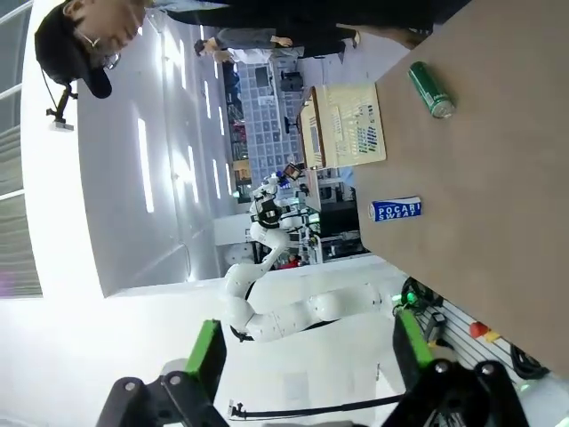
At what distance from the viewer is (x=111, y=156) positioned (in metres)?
2.56

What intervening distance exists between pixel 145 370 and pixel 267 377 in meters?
0.94

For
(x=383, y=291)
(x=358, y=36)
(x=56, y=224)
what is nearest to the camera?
(x=383, y=291)

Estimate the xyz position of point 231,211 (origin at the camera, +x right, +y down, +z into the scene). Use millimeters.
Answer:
(-1157, -199, 6417)

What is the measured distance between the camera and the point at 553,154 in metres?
0.31

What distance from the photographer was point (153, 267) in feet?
10.20

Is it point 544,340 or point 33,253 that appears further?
point 33,253

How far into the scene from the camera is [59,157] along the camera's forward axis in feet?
6.51

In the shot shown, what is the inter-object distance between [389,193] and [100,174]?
2353mm

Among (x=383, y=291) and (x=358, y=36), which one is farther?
(x=358, y=36)

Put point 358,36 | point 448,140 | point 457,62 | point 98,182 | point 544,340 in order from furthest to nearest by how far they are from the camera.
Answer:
1. point 358,36
2. point 98,182
3. point 448,140
4. point 457,62
5. point 544,340

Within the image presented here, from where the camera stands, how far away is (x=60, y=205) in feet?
6.61

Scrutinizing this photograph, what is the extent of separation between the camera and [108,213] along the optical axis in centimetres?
239.8

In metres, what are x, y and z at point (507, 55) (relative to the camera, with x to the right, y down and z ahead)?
(0.320, -0.243, 0.350)

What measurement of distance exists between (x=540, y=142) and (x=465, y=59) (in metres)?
0.22

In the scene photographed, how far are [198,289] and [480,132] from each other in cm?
188.5

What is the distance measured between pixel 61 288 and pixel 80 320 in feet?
0.96

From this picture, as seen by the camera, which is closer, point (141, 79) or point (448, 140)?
point (448, 140)

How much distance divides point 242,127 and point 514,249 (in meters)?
6.40

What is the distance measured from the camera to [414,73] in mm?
581

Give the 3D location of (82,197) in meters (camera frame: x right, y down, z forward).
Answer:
(-1.521, -0.177, 2.029)

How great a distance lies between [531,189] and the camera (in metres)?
0.36

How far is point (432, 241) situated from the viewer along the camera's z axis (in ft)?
2.32
